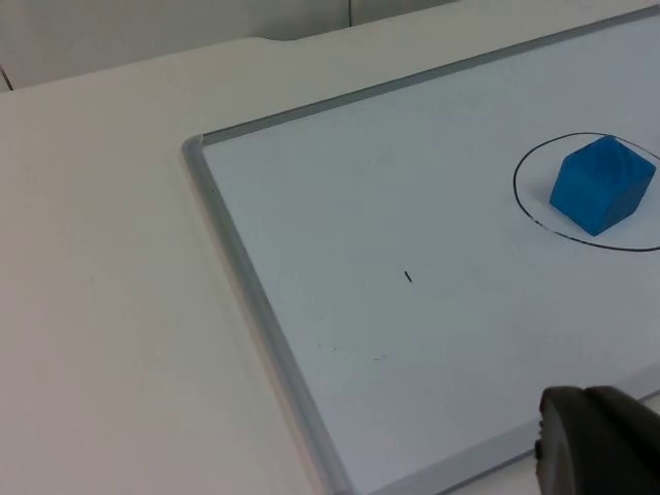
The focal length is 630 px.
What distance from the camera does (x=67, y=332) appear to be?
46.6cm

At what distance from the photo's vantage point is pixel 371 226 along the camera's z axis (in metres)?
0.524

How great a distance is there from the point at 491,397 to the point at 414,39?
0.451 m

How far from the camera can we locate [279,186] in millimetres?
561

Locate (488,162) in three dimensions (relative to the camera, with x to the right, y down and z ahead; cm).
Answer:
(13.9, -8.6, 56.9)

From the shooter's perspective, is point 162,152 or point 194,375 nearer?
point 194,375

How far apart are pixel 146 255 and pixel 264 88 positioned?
245 mm

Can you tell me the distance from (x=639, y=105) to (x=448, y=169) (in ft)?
0.693

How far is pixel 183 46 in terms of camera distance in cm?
72.6

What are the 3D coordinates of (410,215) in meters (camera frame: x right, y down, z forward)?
(0.065, -0.037, 0.530)

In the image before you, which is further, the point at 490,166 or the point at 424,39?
the point at 424,39

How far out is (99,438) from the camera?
0.410 metres

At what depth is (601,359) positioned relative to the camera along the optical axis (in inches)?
17.06

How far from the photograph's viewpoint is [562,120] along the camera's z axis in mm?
605

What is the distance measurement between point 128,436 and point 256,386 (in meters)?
0.087

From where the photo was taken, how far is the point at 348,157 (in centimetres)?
58.3

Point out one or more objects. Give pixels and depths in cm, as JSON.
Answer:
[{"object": "blue cube", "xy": [602, 186], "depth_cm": 47.4}]

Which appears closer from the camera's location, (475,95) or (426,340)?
(426,340)
